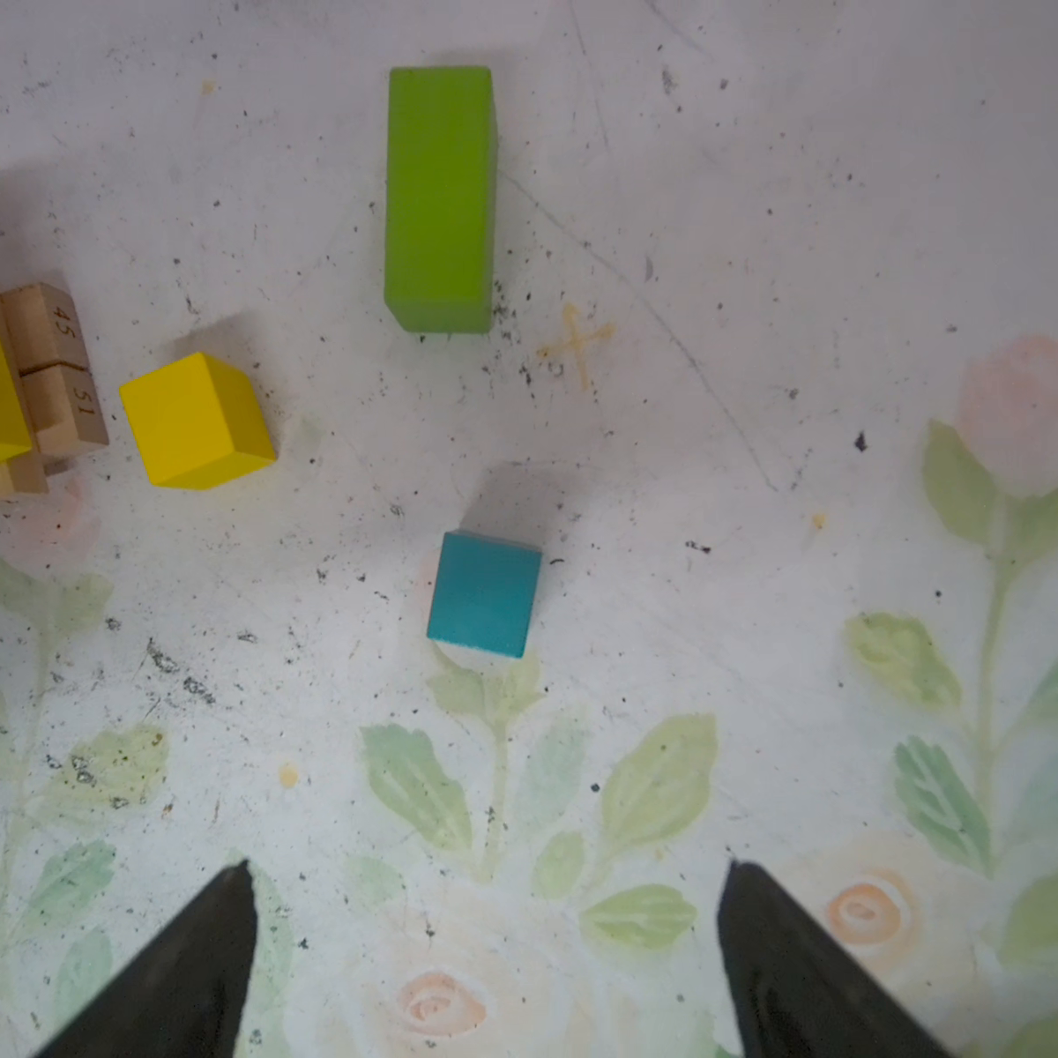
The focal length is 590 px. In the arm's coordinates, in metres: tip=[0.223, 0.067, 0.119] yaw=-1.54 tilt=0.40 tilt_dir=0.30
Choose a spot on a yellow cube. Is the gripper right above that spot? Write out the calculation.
Yellow cube: at (190, 406)
Spot straight below the gripper: (518, 687)
Error right in the image ≈ -0.097 m
Error up in the image ≈ 0.086 m
Image right, in the arm's axes = (cos(yaw), sin(yaw)) = (cos(-1.54), sin(-1.54)) = (0.031, -1.000)
Image up, in the arm's axes = (-sin(yaw), cos(yaw)) = (1.000, 0.031)
Move = error right × image right + error up × image up = -0.097 × (0.031, -1.000) + 0.086 × (1.000, 0.031) = (0.083, 0.100) m
Goal = tip + move = (0.223, 0.067) + (0.083, 0.100) = (0.306, 0.167) m
Length of the move = √(0.083² + 0.100²) = 0.130 m
Lined up (within 0.02 m)? 0.130 ≥ 0.02, so no
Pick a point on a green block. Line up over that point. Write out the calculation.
Green block: at (443, 137)
Spot straight below the gripper: (518, 687)
Error right in the image ≈ -0.020 m
Error up in the image ≈ 0.155 m
Image right, in the arm's axes = (cos(yaw), sin(yaw)) = (cos(-1.54), sin(-1.54)) = (0.031, -1.000)
Image up, in the arm's axes = (-sin(yaw), cos(yaw)) = (1.000, 0.031)
Move = error right × image right + error up × image up = -0.020 × (0.031, -1.000) + 0.155 × (1.000, 0.031) = (0.154, 0.025) m
Goal = tip + move = (0.223, 0.067) + (0.154, 0.025) = (0.377, 0.092) m
Length of the move = √(0.154² + 0.025²) = 0.156 m
Lined up already (within 0.02 m)? 0.156 ≥ 0.02, so no
